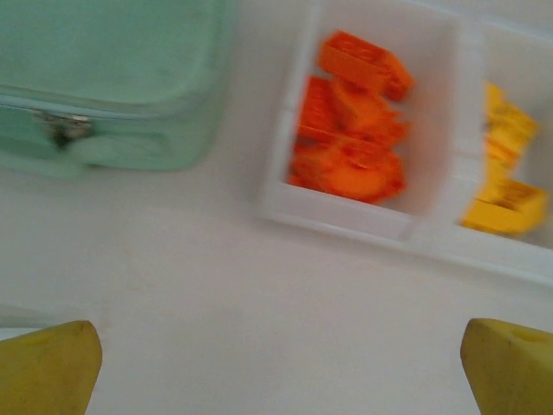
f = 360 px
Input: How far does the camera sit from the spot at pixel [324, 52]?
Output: 11.0 in
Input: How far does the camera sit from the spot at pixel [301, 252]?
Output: 10.9 in
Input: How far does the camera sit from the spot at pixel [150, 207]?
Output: 10.6 in
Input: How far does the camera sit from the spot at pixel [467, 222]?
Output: 10.5 in
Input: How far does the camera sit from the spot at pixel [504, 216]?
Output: 10.7 in
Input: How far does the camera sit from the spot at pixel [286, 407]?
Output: 9.6 in
